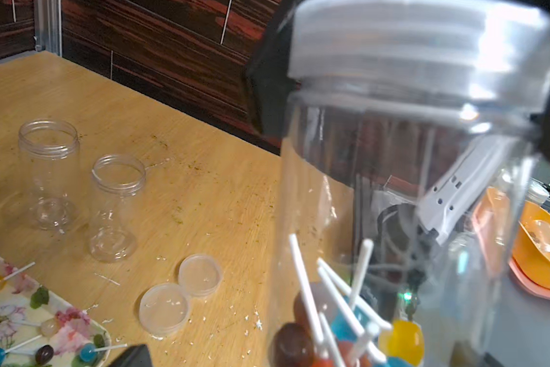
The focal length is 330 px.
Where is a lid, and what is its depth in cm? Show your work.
Position in the image: (199, 271)
Edge pixels: (178, 275), (221, 275)
Span in the image = 221 - 178 = 43 px
Physical span ~ 5.5 cm
Distance from the camera = focal length * physical span / span in the image = 330 * 5.5 / 43 = 42.2 cm
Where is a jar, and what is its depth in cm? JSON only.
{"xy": [50, 165], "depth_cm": 35.1}
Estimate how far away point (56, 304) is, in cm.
33.3
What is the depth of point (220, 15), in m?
0.631
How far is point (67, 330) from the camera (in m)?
0.321
